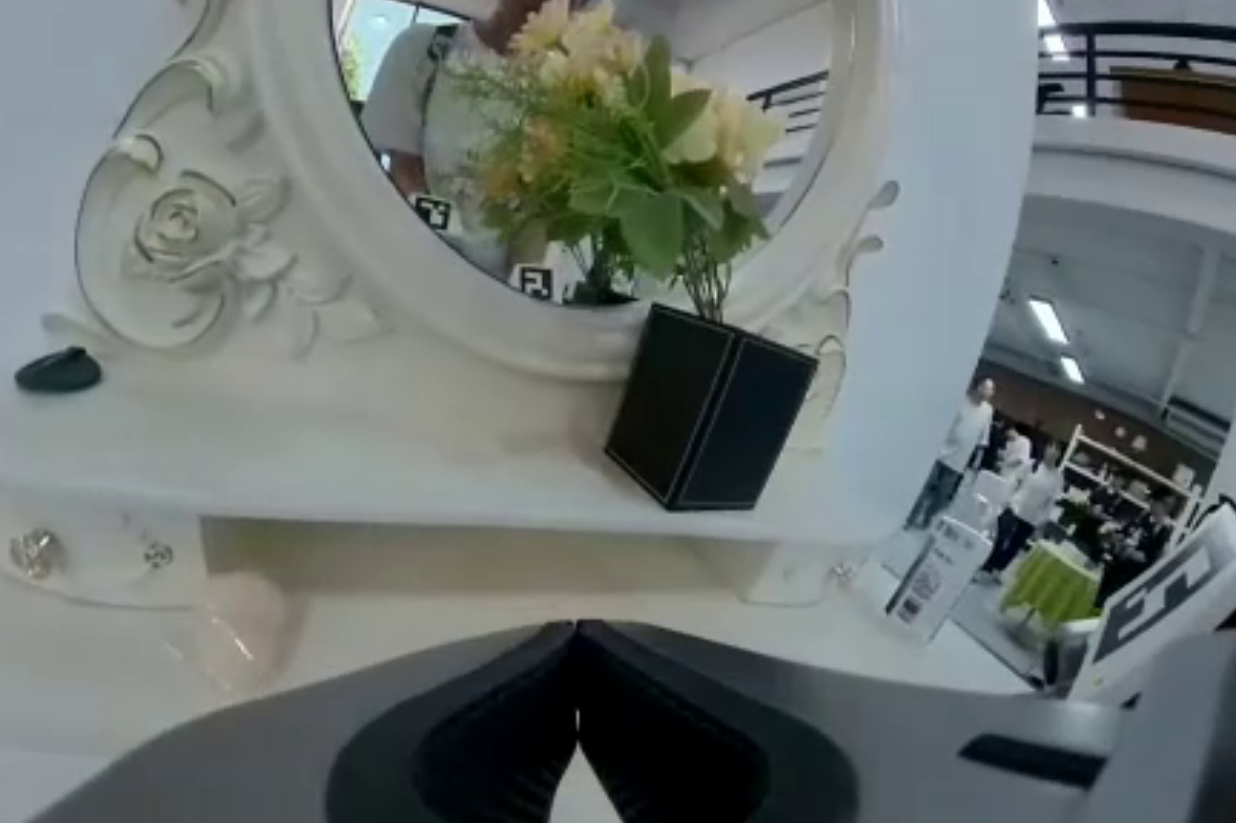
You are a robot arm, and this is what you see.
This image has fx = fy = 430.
Please work out how wide the black square vase is. I need it in centimeters. Format: JSON
Answer:
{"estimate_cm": 11.3}
Give me the depth of the black square vase. I need it in centimeters. Format: JSON
Answer:
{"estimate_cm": 24.1}
